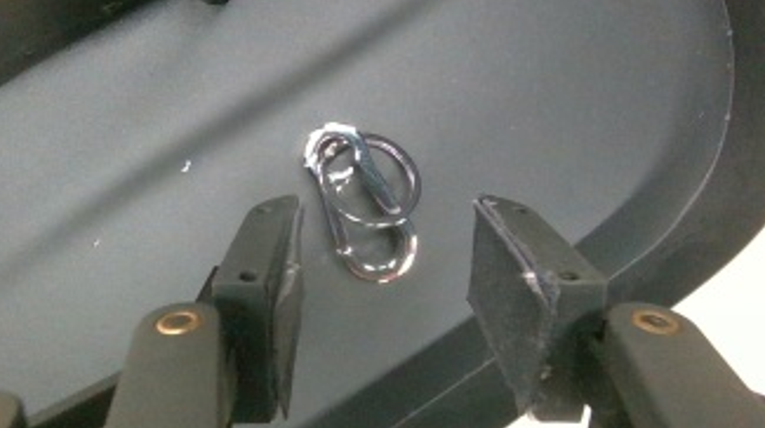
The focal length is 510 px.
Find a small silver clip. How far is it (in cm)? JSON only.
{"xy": [337, 139], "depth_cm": 15.3}
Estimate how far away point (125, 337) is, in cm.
14.6
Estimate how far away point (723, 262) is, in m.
0.14
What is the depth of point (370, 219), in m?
0.15
